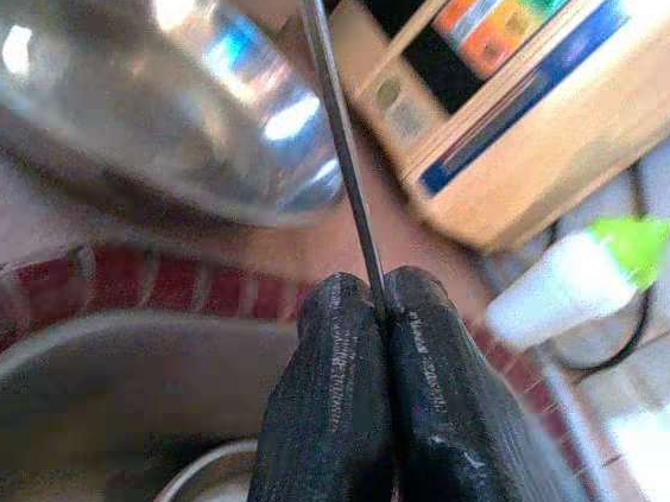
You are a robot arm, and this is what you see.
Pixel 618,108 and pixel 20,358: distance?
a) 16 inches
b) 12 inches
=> b
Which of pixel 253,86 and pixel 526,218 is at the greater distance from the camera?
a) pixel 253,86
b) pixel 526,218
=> b
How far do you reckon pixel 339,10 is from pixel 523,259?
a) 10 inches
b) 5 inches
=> a
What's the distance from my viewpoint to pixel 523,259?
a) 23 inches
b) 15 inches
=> b
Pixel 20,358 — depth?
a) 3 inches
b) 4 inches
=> b
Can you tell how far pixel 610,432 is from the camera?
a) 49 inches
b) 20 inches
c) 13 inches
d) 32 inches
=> c
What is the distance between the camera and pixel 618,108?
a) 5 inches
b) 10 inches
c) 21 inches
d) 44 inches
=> b
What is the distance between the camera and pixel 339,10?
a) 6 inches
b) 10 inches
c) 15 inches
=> c
